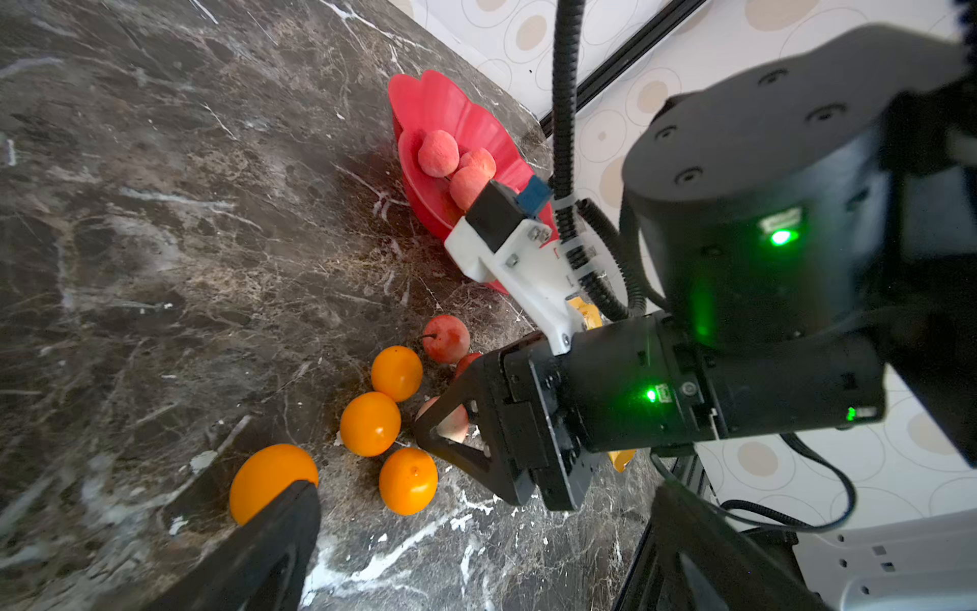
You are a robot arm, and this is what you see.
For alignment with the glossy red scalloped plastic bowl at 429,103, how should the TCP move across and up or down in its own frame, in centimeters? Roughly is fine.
6 left, then 10 up
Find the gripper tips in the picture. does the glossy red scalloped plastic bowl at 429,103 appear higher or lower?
higher
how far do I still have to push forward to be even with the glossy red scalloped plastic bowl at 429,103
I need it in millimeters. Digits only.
341
